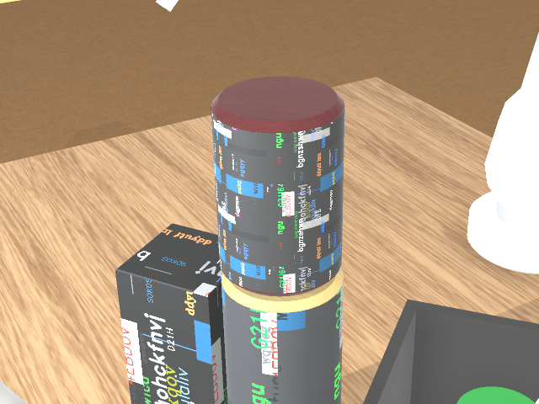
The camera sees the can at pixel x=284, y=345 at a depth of five hundred thirty-six millimetres.
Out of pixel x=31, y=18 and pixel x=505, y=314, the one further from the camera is pixel x=31, y=18.
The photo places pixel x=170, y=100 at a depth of three thousand five hundred thirty-two millimetres.
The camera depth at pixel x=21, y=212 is one thousand eighty-three millimetres.
